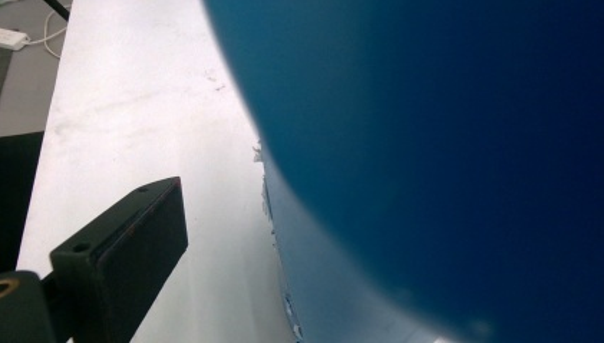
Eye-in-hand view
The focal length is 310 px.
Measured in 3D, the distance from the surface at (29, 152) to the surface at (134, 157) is 266 millimeters.
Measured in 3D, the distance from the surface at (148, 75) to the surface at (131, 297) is 221 millimeters.
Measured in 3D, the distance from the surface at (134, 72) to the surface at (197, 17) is 84 millimeters.
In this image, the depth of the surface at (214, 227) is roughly 175 millimeters.
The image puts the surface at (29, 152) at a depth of 363 millimeters.
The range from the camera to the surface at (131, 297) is 69 millimeters.
